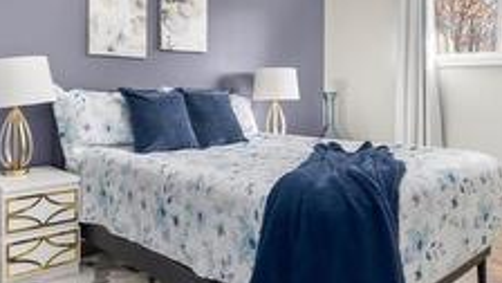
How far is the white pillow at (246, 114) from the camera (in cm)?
389.5
